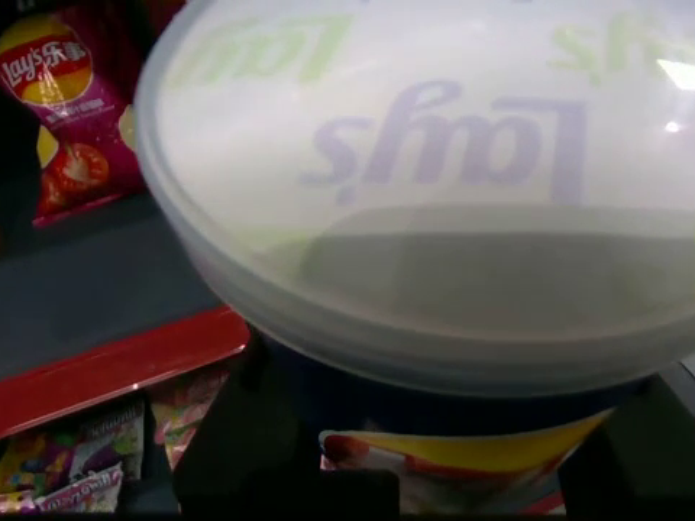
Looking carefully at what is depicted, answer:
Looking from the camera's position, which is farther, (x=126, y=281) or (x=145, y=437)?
(x=145, y=437)

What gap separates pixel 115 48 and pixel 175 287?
251 mm

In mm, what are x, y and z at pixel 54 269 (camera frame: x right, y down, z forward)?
(-247, 8, 423)

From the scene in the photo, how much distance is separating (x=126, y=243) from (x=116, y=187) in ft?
0.23

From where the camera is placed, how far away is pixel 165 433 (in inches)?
28.03

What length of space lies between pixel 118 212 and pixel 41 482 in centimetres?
48.7

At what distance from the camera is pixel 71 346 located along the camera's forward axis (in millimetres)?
351

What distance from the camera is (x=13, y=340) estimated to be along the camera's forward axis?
0.37 m

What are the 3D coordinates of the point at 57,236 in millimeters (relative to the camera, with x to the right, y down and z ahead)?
(-265, -22, 458)

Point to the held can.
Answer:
(479, 188)

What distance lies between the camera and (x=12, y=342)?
0.37 meters

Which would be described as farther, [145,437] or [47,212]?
[145,437]

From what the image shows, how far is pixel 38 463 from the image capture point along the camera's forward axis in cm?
73.2

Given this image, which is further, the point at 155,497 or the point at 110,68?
the point at 155,497

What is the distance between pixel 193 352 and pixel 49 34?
301mm

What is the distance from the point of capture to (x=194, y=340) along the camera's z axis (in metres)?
0.35

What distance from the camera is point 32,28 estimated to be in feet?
1.40

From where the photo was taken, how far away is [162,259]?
408 mm
